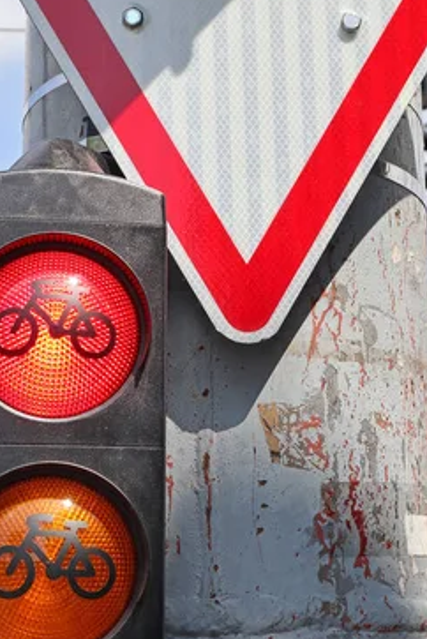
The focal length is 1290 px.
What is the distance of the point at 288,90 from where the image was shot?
1.66m

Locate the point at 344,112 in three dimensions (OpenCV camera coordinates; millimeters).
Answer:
(169, -266, 1657)

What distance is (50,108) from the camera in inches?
74.5

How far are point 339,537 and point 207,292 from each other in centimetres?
35

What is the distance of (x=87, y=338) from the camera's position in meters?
1.24

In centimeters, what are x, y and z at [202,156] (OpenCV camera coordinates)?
(-1, -21, 163)

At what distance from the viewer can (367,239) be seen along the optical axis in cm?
176

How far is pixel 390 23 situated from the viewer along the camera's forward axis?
1695 millimetres

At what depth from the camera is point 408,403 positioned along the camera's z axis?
174 centimetres

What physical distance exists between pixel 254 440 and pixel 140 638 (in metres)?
0.47

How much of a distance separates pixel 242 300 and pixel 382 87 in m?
0.34

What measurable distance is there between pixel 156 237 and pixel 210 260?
1.11 ft

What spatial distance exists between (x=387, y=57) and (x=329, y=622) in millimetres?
724

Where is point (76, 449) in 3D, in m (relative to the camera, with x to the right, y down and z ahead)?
(-0.13, 0.12, 1.22)

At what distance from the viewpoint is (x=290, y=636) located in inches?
61.4

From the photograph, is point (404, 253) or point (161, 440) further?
point (404, 253)

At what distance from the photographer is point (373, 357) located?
67.3 inches

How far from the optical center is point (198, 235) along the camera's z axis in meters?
1.61

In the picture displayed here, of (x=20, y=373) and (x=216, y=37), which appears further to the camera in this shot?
(x=216, y=37)

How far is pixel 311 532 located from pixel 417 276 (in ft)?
1.40

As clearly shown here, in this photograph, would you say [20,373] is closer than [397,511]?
Yes
